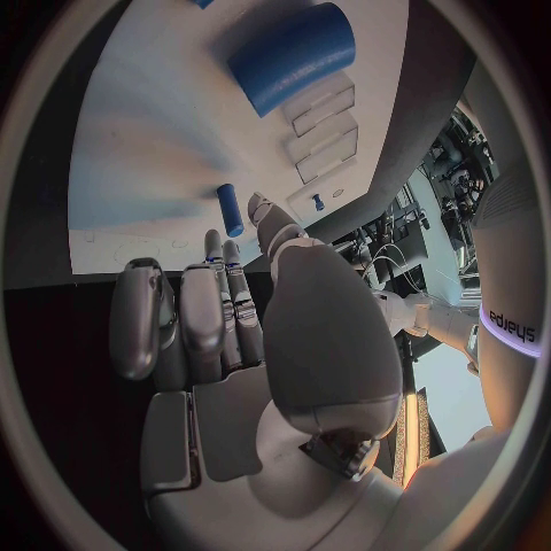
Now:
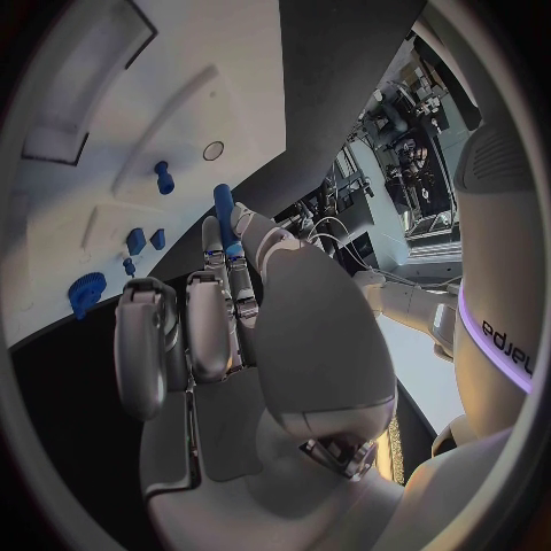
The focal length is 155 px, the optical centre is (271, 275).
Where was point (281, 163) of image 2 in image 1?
[358, 200]
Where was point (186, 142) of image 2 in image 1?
[329, 186]
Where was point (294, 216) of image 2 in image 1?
[350, 241]
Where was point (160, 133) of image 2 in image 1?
[324, 180]
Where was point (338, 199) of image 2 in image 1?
[394, 228]
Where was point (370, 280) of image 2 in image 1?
[419, 301]
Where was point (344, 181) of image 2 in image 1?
[401, 212]
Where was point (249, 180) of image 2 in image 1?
[340, 209]
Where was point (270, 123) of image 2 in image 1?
[364, 179]
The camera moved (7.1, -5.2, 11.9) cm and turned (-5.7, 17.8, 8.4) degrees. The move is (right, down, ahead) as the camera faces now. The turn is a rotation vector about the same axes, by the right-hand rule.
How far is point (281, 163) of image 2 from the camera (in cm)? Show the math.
Same point in image 1: (358, 200)
Lens distortion: too large to triangulate
Depth ≈ 25.0 cm
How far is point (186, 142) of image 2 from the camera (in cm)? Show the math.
Same point in image 1: (329, 186)
Lens distortion: too large to triangulate
Depth ≈ 9.5 cm
